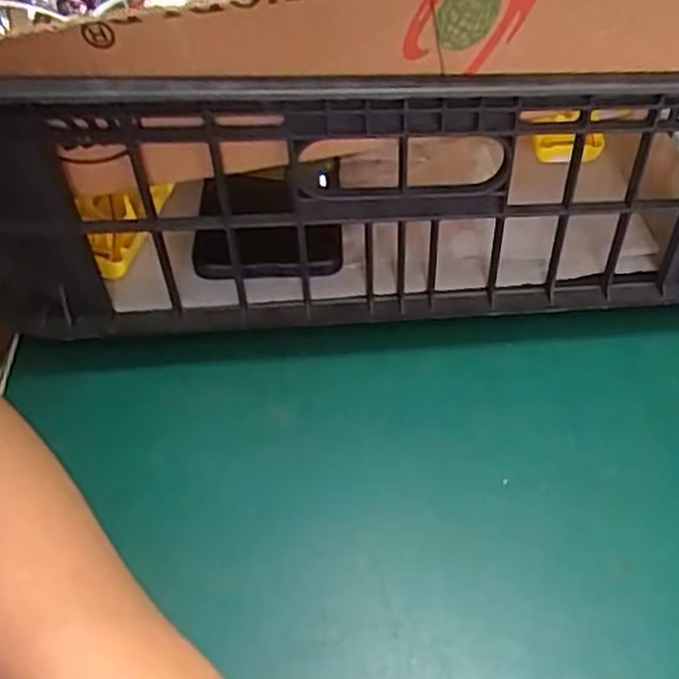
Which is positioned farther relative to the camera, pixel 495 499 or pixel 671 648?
pixel 495 499

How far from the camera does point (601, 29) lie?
1.005 ft

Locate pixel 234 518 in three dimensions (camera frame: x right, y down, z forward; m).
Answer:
(-0.041, 0.076, 0.336)

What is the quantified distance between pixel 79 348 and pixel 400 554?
190mm

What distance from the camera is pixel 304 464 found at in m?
0.352

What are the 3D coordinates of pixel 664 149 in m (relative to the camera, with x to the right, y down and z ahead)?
(0.219, -0.127, 0.486)

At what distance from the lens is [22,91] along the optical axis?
0.310m

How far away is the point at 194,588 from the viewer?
1.031 feet

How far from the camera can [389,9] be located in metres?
0.297

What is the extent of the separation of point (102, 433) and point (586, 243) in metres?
0.272

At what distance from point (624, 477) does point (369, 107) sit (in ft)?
0.655

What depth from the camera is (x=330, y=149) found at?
1.137ft

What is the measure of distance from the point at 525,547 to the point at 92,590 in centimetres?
16.8

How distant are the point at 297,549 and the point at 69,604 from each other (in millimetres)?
101

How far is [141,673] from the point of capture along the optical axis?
0.752ft

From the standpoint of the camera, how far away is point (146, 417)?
1.222 feet

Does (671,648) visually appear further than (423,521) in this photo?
No

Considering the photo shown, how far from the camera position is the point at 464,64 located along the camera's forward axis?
31.8 centimetres

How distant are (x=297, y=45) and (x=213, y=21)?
32 millimetres

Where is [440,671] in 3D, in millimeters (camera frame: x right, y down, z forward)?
(40, 125, 285)
